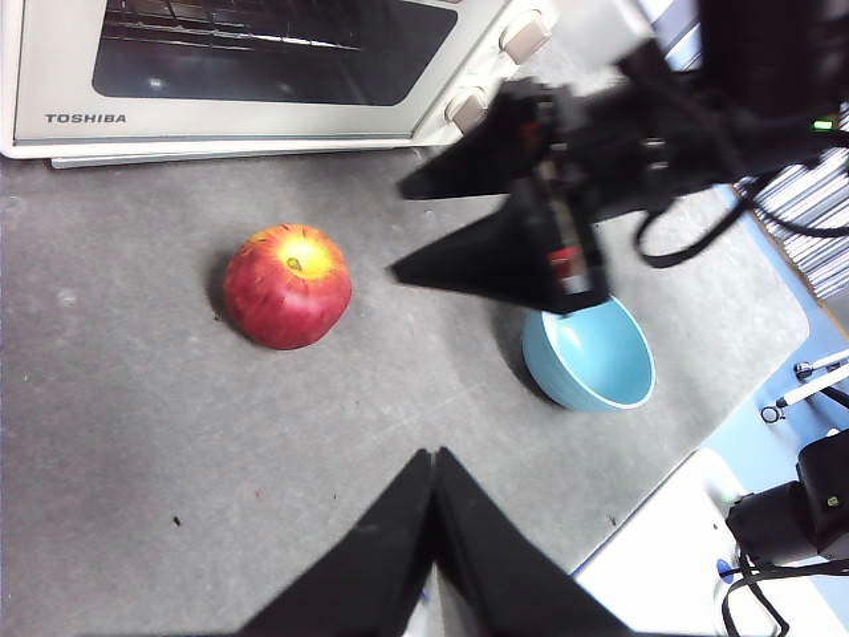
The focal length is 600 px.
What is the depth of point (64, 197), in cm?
35.9
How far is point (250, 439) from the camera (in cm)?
34.8
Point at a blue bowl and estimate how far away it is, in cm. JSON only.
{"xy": [588, 357], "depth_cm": 54.0}
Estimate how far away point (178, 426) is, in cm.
33.0
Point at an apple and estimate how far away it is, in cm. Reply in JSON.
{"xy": [287, 282], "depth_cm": 34.0}
